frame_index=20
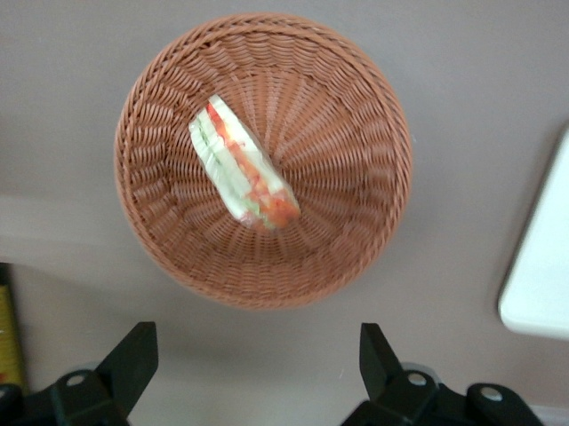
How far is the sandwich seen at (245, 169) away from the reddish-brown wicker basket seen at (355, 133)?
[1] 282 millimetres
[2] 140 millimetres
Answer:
2
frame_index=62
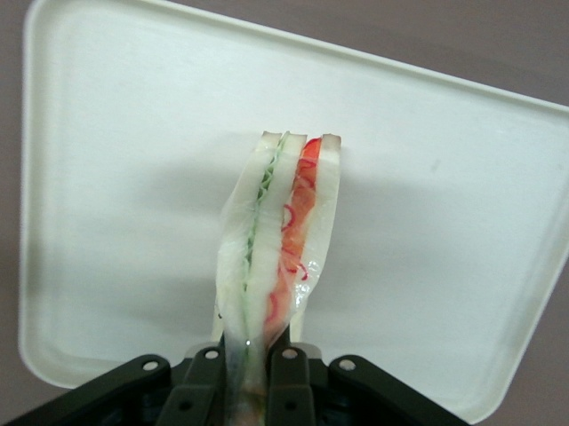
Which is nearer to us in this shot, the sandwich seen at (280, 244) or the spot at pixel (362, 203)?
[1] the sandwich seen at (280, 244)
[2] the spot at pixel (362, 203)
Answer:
1
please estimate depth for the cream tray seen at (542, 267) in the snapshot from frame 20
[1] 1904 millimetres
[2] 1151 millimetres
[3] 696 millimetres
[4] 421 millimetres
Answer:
4
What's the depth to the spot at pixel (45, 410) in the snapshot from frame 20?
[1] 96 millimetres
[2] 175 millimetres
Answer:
1
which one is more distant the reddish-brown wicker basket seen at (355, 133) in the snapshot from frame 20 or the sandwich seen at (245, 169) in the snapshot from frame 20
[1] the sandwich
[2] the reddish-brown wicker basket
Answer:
2
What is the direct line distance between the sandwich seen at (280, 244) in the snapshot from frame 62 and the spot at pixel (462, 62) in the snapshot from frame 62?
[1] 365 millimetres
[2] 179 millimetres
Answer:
2
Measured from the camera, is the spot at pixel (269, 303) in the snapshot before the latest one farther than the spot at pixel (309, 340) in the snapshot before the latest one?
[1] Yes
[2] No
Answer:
2
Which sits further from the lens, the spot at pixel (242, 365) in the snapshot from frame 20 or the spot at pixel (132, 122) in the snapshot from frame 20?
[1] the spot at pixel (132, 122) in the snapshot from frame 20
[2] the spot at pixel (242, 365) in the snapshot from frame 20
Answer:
2
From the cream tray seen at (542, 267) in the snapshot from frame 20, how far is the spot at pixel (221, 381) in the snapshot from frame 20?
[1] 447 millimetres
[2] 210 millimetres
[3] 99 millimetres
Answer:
1
